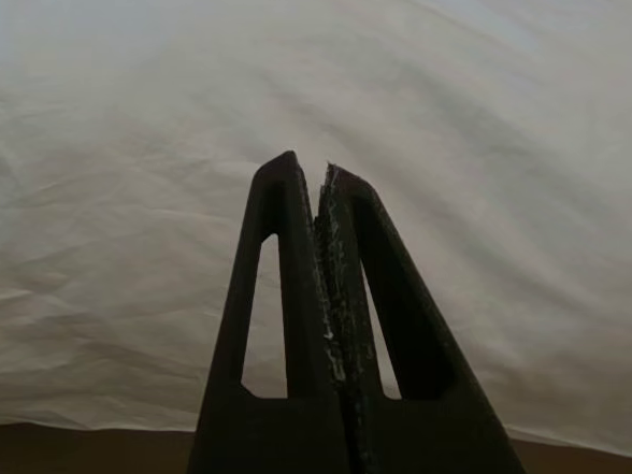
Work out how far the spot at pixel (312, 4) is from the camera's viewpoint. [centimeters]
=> It's about 40.5 cm away.
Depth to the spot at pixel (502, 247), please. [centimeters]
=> Approximately 38.9 cm.
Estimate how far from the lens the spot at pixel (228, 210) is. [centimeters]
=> Estimated at 37.4 cm.
